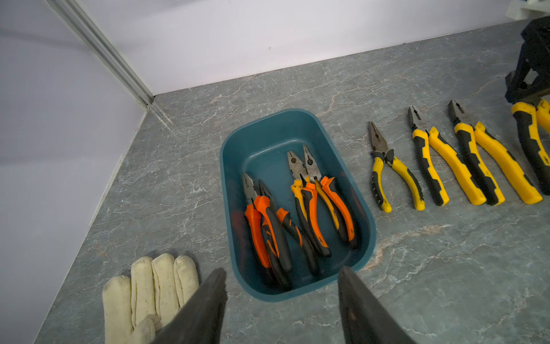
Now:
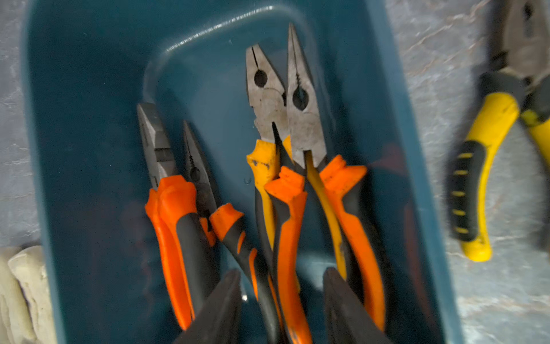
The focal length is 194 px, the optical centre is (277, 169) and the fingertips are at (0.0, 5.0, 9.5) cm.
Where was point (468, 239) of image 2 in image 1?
[381, 203]
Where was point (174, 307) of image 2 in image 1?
[258, 252]
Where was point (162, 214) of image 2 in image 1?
[258, 208]
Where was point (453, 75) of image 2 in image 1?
[363, 155]
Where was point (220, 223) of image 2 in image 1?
[280, 214]
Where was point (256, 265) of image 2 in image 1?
[299, 230]
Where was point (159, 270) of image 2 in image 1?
[249, 241]
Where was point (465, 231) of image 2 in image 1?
[380, 200]
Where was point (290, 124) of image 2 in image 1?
[307, 169]
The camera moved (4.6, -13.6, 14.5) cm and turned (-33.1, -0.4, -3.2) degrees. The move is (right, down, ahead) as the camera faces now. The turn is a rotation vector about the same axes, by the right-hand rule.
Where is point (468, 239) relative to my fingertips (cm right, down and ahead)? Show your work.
In image 1: (381, 203)
Lens distortion: small
Corrected for the turn = (381, 203) rotated by (33.1, 0.4, 3.2) degrees = (390, 93)
Disparity in y = 93 - 239 = -146 px
Pixels from centre = 93 - 169 = -76 px
Depth = (focal length * move down - pixels from centre * move ahead) / disparity = (194 * (-13.6) - (-76) * 14.5) / (-146) = (-2638.4 - (-1102)) / (-146) = -1536.4 / (-146) = 10.5 cm
Right of the camera ~ 10.4 cm
Down from the camera ~ 3.6 cm
Offset = (right, down, depth) - fingertips = (10.4, 3.6, 10.5) - (0.0, 5.0, 9.5) = (10.4, -1.4, 1.0) cm
Would closing now pinch that exact spot? no
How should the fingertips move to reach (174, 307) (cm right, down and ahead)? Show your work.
In image 1: (258, 252)
Lens distortion: small
Corrected for the turn = (258, 252) rotated by (33.1, 0.4, 3.2) degrees = (259, 134)
Disparity in y = 134 - 307 = -173 px
Pixels from centre = 134 - 169 = -35 px
Depth = (focal length * move down - pixels from centre * move ahead) / disparity = (194 * (-13.6) - (-35) * 14.5) / (-173) = (-2638.4 - (-507.5)) / (-173) = -2130.9 / (-173) = 12.3 cm
Right of the camera ~ -6.6 cm
Down from the camera ~ 8.2 cm
Offset = (right, down, depth) - fingertips = (-6.6, 8.2, 12.3) - (0.0, 5.0, 9.5) = (-6.6, 3.2, 2.8) cm
Would closing now pinch that exact spot? no
